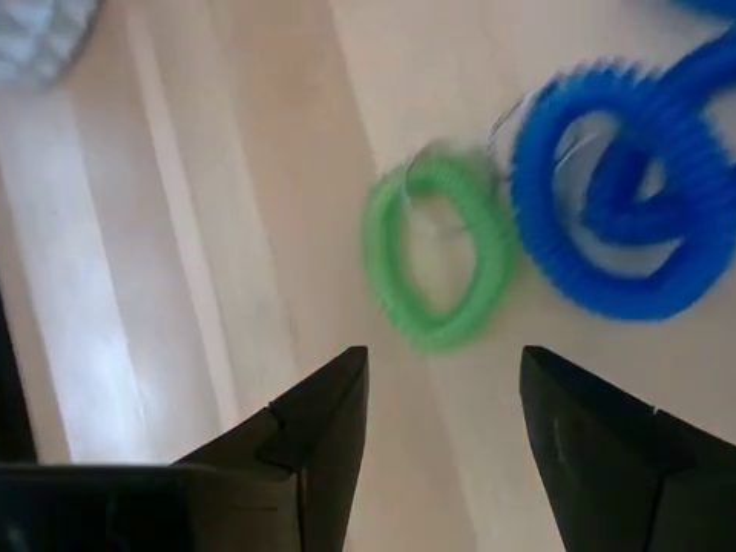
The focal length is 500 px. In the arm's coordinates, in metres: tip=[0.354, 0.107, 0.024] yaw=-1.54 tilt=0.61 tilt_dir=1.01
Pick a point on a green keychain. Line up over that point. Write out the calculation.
Green keychain: pixel (437, 244)
Spot straight below the gripper: (506, 344)
Gap right in the picture ≈ -0.020 m
Gap up in the picture ≈ 0.029 m
Picture right, in the arm's axes = (cos(yaw), sin(yaw)) = (cos(-1.54), sin(-1.54)) = (0.031, -1.000)
Picture up, in the arm's axes = (-sin(yaw), cos(yaw)) = (1.000, 0.031)
Move = gap right · picture right + gap up · picture up = -0.020 · (0.031, -1.000) + 0.029 · (1.000, 0.031) = (0.028, 0.021) m
New position = tip + move = (0.354, 0.107) + (0.028, 0.021) = (0.382, 0.128) m
Length of the move = √(0.028² + 0.021²) = 0.035 m
Lined up already (within 0.02 m)? 0.035 ≥ 0.02, so no
